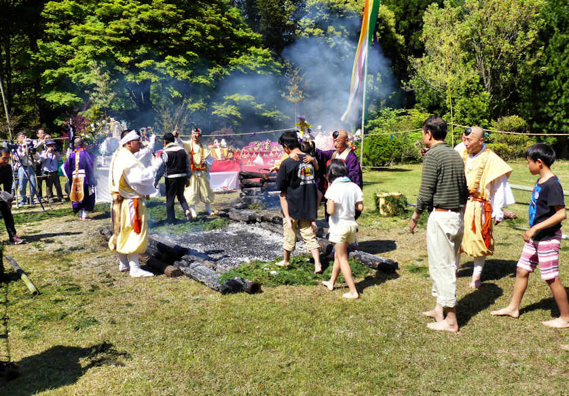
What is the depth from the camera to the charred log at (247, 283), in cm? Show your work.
Edge pixels: (233, 279), (261, 288)
Actual size across the view ≈ 38.9 cm
Apparent size = √((261 - 233)² + (288 - 279)²) = 29 px
Focal length ≈ 420 px
Distance from the camera = focal length × actual size / apparent size = 420 × 38.9 / 29 = 563.4 cm
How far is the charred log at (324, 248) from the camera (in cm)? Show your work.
Edge pixels: (325, 238), (325, 256)
Actual size across the view ≈ 30.0 cm
Apparent size = 256 - 238 = 18 px
Distance from the camera = focal length × actual size / apparent size = 420 × 30.0 / 18 = 700.0 cm
